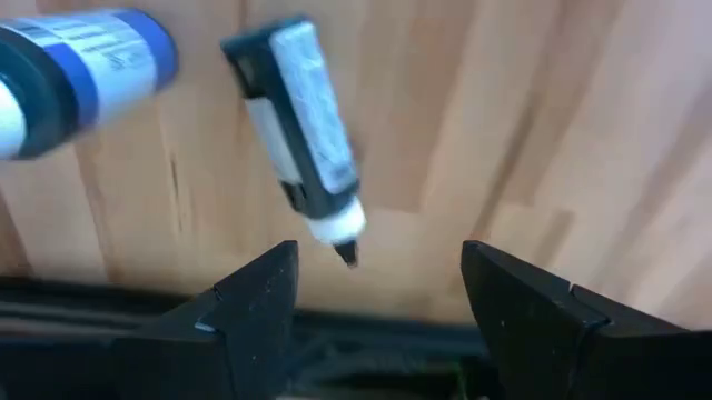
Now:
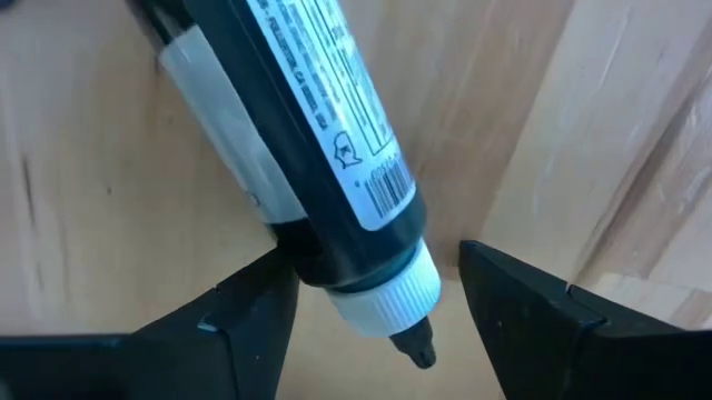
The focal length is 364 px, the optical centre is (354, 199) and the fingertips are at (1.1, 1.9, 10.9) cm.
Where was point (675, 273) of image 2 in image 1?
[547, 200]
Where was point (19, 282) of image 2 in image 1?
[169, 229]
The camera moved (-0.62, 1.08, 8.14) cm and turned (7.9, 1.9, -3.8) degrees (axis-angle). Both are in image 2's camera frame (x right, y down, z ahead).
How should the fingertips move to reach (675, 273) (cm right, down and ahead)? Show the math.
Match in image 1: (547, 200)
Lens distortion: small
Without the rotation = (547, 200) rotated by (-7.9, -1.9, 3.8) degrees = (532, 262)
Parallax in x = 532 - 675 = -143 px
Pixels from centre = 532 - 354 = 178 px
Depth = (focal length · move right - pixels from centre · move ahead) / parallax = (364 · (-0.62) - 178 · 8.14) / (-143) = (-225.68 - 1448.92) / (-143) = -1674.6 / (-143) = 11.7 cm
Right of the camera ≈ 10.5 cm
Down from the camera ≈ 2.4 cm
From the fingertips = (right, down, depth) - fingertips = (10.5, 2.4, 11.7) - (1.1, 1.9, 10.9) = (9.4, 0.5, 0.8) cm
Is that point where the fingertips would close? no
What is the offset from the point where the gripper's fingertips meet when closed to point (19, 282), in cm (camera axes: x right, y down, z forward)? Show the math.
Match in image 1: (169, 229)
Lens distortion: small
Without the rotation = (169, 229) rotated by (-7.9, -1.9, 3.8) degrees = (146, 268)
Parallax in x = 146 - 19 = 127 px
Pixels from centre = 146 - 354 = -208 px
Depth = (focal length · move right - pixels from centre · move ahead) / parallax = (364 · (-0.62) - (-208) · 8.14) / 127 = (-225.68 - (-1693.12)) / 127 = 1467.44 / 127 = 11.6 cm
Right of the camera = (x - centre x) · depth / focal length = (19 - 354) · 11.6 / 364 = -10.7 cm
Down from the camera = (y - centre y) · depth / focal length = (282 - 199) · 11.6 / 364 = 2.6 cm
From the fingertips = (right, down, depth) - fingertips = (-10.7, 2.6, 11.6) - (1.1, 1.9, 10.9) = (-11.8, 0.7, 0.7) cm
Is that point where the fingertips would close? no
